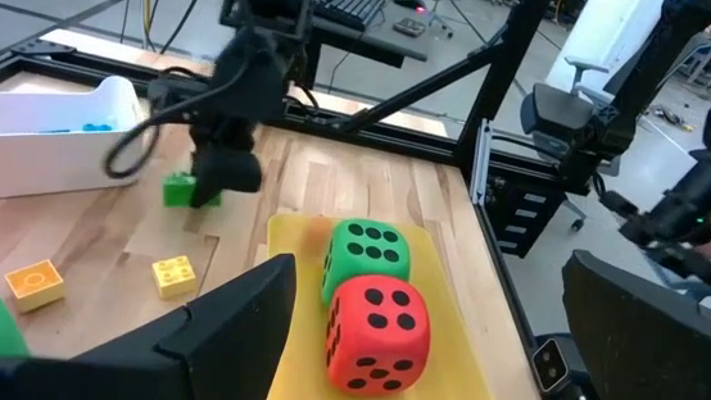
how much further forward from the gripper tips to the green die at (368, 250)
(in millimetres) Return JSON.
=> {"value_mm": 278}
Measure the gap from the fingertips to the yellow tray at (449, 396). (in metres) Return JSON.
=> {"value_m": 0.345}
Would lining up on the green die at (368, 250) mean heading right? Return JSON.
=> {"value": false}
